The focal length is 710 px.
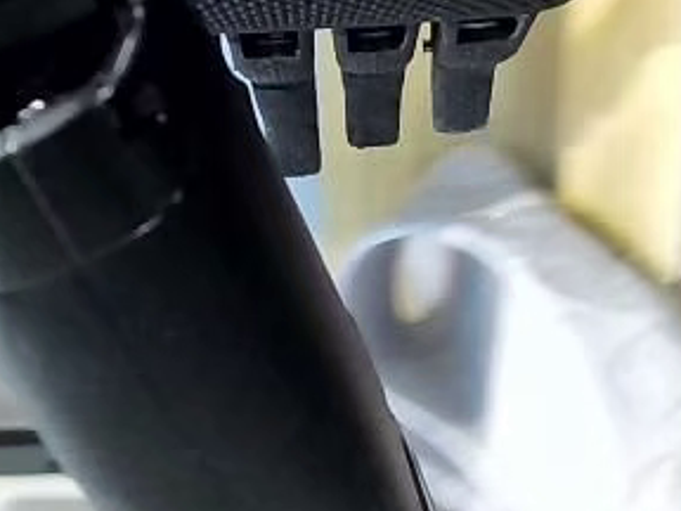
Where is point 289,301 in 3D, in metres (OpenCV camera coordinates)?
(-0.005, 0.004, 0.069)

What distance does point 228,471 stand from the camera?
7.3 centimetres

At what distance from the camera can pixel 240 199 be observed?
6.3 cm

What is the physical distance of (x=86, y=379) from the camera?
0.210ft

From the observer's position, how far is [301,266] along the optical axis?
0.071 meters

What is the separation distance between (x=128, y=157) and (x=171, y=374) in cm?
2.1

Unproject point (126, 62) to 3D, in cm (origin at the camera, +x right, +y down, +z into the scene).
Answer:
(-1.7, -1.5, 5.3)

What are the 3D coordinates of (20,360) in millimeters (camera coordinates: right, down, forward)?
(-29, 10, 63)

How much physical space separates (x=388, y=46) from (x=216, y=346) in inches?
2.59

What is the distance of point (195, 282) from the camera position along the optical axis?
0.201 ft

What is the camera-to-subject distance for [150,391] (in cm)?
6.5

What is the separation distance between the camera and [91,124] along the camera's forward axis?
52 millimetres

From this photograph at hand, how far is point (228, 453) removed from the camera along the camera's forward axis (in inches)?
2.82

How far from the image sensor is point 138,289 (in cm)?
5.9
